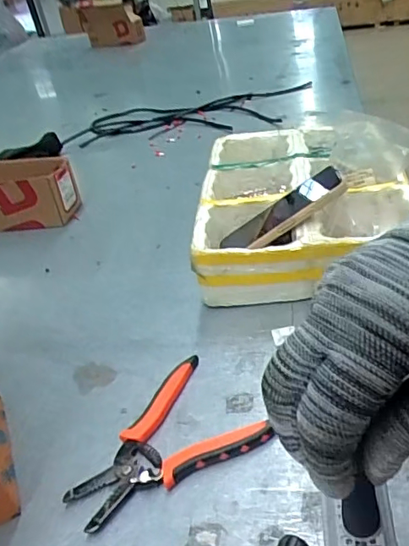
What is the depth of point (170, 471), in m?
0.420
